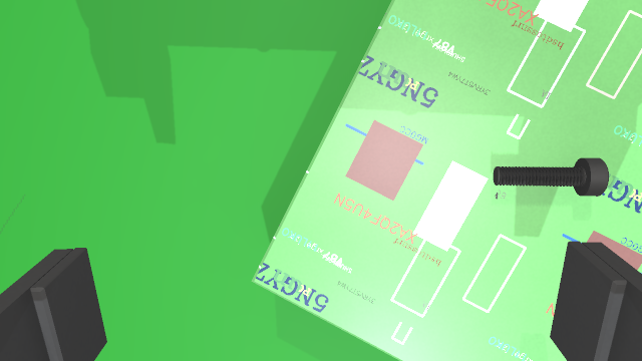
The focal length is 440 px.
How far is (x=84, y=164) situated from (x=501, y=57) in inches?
5.60

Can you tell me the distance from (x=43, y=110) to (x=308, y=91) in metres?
0.097

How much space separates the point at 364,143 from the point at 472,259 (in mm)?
43

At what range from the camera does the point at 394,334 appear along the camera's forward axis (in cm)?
12.2

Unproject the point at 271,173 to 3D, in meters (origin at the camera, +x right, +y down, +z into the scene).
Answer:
(-0.017, -0.002, 0.152)

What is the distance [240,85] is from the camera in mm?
150

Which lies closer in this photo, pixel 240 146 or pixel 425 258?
pixel 425 258

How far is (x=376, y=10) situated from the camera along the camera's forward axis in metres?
0.143

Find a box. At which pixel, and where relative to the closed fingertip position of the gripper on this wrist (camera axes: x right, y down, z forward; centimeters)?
(428,194), offset (2.8, -1.9, 2.8)

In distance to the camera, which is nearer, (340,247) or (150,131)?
(340,247)

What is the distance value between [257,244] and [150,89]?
0.066 metres

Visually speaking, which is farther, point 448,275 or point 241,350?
point 241,350

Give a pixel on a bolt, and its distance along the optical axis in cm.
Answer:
[581, 176], 10.6 cm

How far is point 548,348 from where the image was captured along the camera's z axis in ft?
0.387

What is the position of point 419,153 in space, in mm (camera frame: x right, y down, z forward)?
(26, -7, 117)

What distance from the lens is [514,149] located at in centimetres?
11.4

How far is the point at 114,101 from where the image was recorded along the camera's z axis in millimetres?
155

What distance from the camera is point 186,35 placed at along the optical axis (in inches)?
5.92

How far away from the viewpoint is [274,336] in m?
0.157
